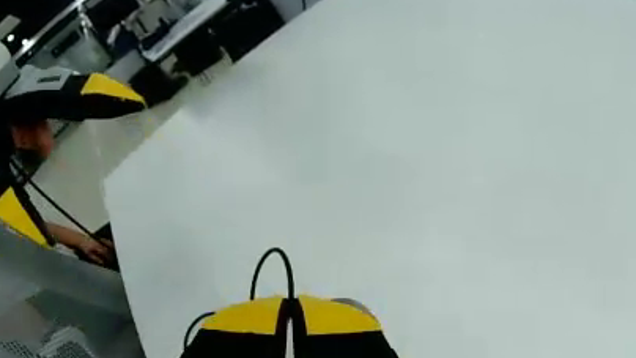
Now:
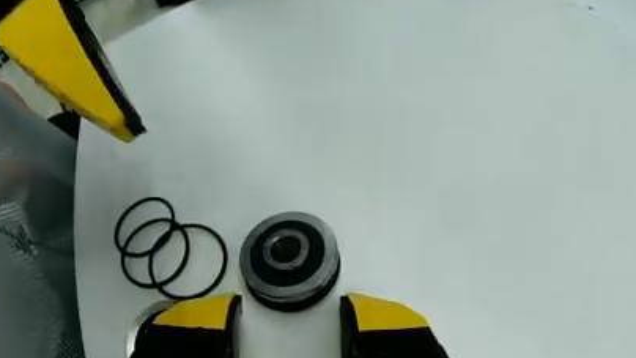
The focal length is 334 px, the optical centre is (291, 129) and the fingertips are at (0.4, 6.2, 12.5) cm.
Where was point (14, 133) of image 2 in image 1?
[57, 279]
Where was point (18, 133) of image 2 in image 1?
[60, 278]
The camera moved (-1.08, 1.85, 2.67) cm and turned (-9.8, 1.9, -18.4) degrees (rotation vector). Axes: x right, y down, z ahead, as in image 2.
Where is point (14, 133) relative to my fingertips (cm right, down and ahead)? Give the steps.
In image 1: (57, 279)
Lens distortion: too large to triangulate
Depth by eye ≈ 21.5 cm
Right of the camera ≈ -23.9 cm
Down from the camera ≈ 0.3 cm
Offset = (right, down, depth) - fingertips = (-23.9, 0.3, 21.5) - (0.4, 6.2, 12.5) = (-24.3, -5.9, 9.0) cm
If I closed now, would that point be between the fingertips? no
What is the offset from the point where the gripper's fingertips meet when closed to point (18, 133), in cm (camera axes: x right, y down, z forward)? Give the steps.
In image 1: (60, 278)
Lens distortion: too large to triangulate
Depth by eye ≈ 21.9 cm
Right of the camera ≈ -23.8 cm
Down from the camera ≈ 0.3 cm
Offset = (right, down, depth) - fingertips = (-23.8, 0.3, 21.9) - (0.4, 6.2, 12.5) = (-24.2, -5.9, 9.4) cm
If I closed now, would that point be between the fingertips? no
